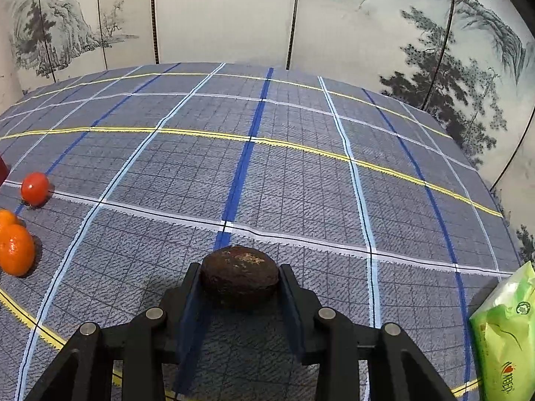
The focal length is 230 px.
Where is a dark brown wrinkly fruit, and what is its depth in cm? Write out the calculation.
Location: (239, 273)
Opposite edges: (202, 267), (276, 286)
Apparent span = sqrt((276 - 202)^2 + (286 - 267)^2) = 76 px
Physical span: about 3.6 cm
Depth = focal length * physical span / apparent span = 230 * 3.6 / 76 = 10.9 cm
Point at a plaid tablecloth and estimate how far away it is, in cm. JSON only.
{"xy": [278, 183], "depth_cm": 17.9}
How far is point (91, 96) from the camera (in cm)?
31.9
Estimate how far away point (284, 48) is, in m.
0.61
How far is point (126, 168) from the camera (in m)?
0.18
